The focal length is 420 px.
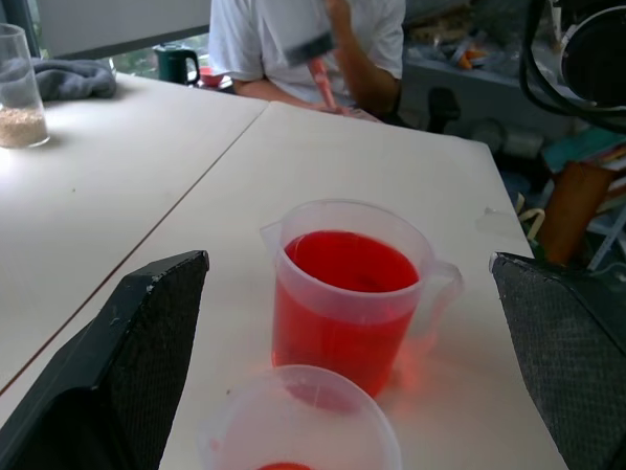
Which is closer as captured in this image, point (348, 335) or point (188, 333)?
point (188, 333)

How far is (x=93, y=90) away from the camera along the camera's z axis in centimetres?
62.8

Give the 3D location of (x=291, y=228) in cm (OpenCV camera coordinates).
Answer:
(-1.3, -0.4, 25.5)

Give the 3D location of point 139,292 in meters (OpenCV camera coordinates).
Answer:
(-0.030, 0.010, 0.072)

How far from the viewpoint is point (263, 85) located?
3.242 ft

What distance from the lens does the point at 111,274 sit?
0.327 meters

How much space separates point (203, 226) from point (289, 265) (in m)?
0.209

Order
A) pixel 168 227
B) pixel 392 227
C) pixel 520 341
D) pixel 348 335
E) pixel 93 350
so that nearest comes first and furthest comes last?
pixel 93 350 < pixel 520 341 < pixel 348 335 < pixel 392 227 < pixel 168 227

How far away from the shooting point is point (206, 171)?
1.621 feet

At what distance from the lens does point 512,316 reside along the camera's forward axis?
9.1cm

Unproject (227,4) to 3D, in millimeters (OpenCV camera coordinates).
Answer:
(-188, -509, 904)

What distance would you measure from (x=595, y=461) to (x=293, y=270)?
156 mm

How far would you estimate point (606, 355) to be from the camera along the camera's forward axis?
0.063m

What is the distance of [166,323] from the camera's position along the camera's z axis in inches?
3.01

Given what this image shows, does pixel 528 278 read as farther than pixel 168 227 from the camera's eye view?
No

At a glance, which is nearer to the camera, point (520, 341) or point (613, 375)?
point (613, 375)

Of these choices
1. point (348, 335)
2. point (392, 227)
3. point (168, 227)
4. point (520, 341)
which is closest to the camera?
point (520, 341)

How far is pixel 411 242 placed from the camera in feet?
0.845

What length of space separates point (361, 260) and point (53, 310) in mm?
221

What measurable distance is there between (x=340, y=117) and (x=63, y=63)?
46.3cm

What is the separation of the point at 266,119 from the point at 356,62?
34.4 centimetres

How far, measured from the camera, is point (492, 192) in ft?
1.820

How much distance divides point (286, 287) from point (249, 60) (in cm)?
85.9
